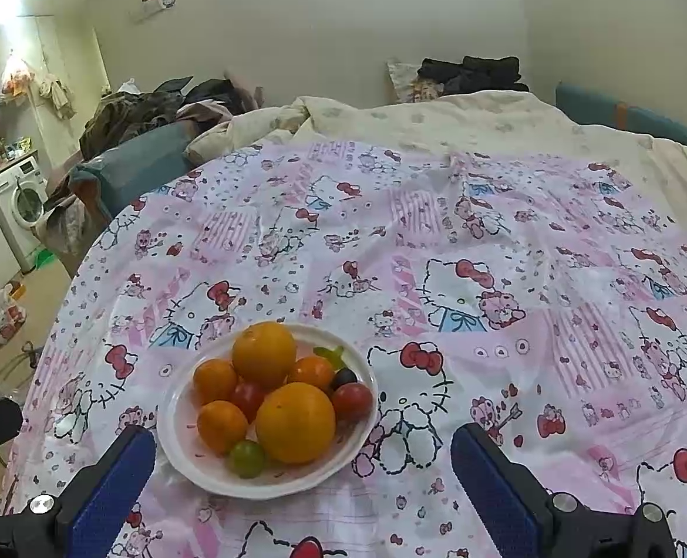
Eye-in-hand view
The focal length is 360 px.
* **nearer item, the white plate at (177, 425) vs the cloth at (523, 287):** white plate
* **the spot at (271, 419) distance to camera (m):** 0.250
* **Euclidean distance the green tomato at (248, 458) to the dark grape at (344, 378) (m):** 0.108
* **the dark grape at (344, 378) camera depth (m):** 0.308
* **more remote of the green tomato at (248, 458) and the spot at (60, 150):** spot at (60, 150)
